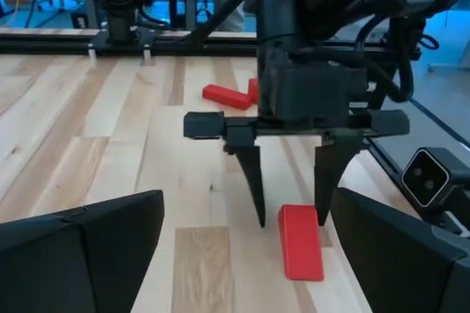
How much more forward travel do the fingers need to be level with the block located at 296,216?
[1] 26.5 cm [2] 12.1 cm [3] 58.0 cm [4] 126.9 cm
[2] 12.1 cm
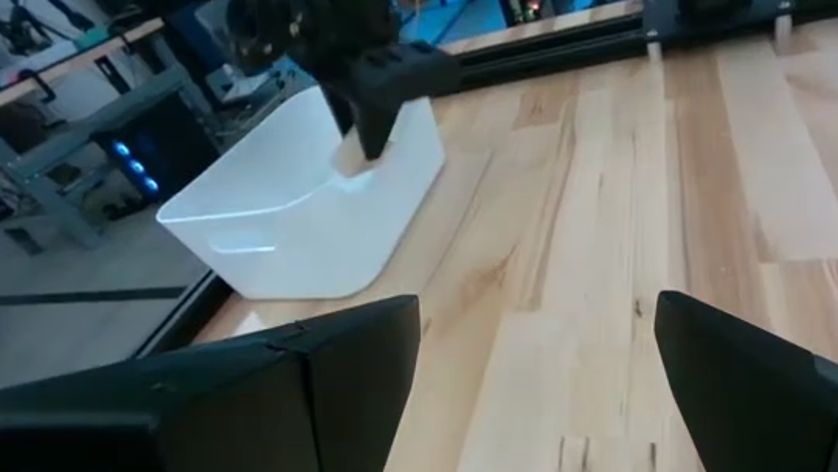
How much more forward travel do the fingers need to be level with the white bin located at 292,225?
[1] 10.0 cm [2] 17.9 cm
[2] 17.9 cm
